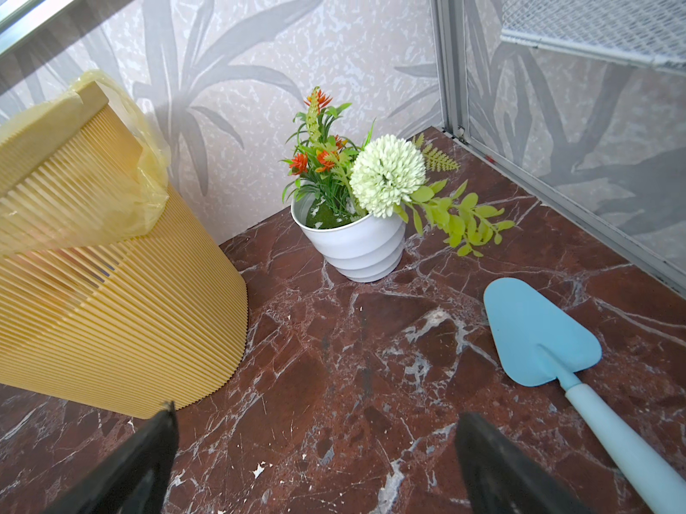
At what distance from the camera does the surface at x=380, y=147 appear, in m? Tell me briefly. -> Measured from the camera, the surface at x=380, y=147 is 0.247m away.
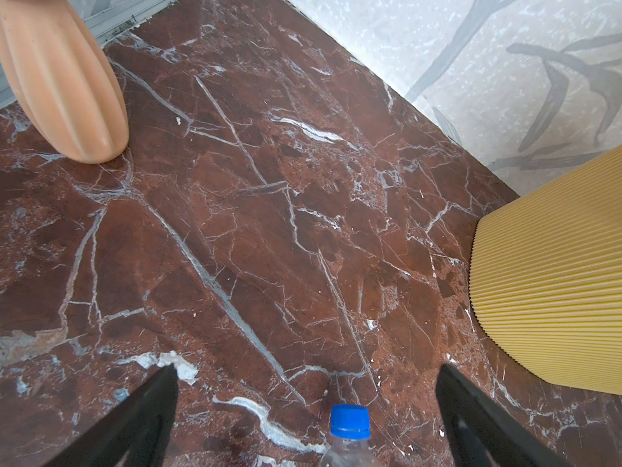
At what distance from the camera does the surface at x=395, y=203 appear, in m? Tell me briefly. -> Measured from the camera, the surface at x=395, y=203 is 0.355m away.
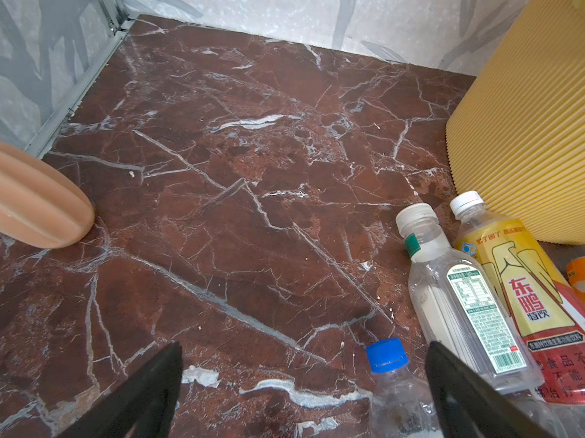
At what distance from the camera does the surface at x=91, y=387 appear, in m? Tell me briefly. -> Measured from the camera, the surface at x=91, y=387 is 0.204m away.
